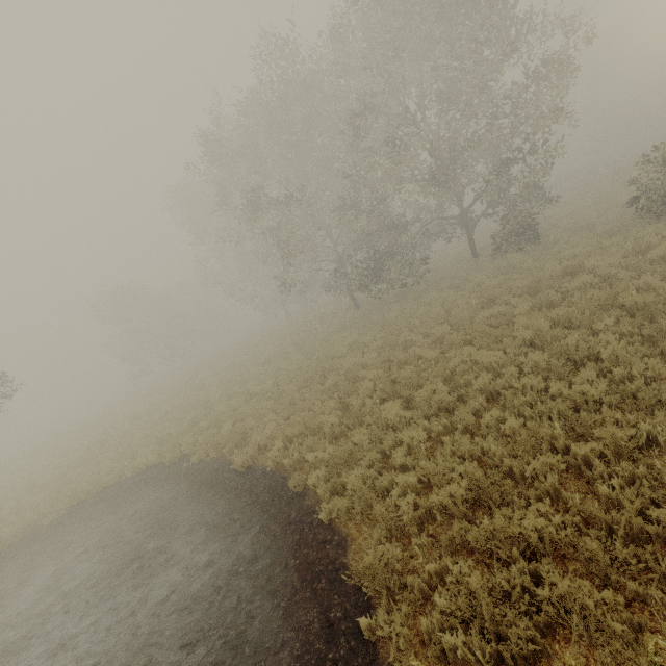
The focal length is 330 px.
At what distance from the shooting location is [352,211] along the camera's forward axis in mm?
21609

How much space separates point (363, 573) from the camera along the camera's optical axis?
4578 mm

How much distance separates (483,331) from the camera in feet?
34.7

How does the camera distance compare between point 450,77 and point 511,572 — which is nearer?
point 511,572

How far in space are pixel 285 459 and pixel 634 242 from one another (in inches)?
541

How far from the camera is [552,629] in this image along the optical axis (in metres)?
3.46

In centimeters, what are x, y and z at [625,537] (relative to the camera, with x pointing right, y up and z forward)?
(327, -228, 372)

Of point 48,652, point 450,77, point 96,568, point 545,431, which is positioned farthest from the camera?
point 450,77

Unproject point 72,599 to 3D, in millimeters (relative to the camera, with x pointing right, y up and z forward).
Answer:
(-6042, -6187, 7719)

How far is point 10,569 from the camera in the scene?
34.7 ft

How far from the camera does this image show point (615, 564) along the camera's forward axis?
3.42 meters

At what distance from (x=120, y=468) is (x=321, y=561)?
1289 cm

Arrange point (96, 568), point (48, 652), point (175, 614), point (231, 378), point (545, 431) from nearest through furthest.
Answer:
point (545, 431) → point (175, 614) → point (48, 652) → point (96, 568) → point (231, 378)

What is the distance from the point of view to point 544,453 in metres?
5.07

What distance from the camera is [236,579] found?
239 inches

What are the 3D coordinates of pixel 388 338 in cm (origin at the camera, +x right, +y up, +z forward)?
(222, -23, 1326)

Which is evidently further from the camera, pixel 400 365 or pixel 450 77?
pixel 450 77

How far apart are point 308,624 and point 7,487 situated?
25.7m

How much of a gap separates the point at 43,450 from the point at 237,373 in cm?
2129

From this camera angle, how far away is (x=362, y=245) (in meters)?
23.4

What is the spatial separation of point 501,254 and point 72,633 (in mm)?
23652

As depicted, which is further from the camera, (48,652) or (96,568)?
(96,568)
